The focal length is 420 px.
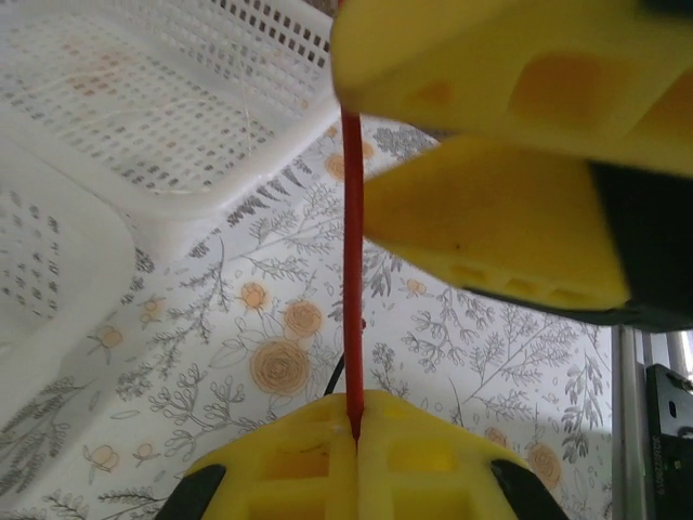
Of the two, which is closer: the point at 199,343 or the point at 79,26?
the point at 199,343

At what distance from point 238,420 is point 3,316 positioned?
14.3 cm

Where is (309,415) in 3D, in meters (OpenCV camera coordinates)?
(-0.008, 0.030, 0.081)

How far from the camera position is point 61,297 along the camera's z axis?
21.3 centimetres

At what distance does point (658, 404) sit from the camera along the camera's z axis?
14.04 inches

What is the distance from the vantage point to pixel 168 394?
0.246 meters

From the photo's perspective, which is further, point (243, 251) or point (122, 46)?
point (122, 46)

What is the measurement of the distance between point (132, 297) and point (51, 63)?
9.60 inches

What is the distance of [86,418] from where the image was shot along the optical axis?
226 mm

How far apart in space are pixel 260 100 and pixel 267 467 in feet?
1.290

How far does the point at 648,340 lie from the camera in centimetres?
41.7

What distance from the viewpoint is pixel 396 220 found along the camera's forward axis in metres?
0.097

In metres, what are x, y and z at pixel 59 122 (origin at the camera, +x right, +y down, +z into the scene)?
(-0.229, -0.108, 0.328)

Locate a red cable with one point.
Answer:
[352, 271]

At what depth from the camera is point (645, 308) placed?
0.087 metres

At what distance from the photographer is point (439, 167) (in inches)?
3.96

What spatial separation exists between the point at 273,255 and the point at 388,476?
0.278 metres

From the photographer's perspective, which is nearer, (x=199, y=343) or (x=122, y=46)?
(x=199, y=343)
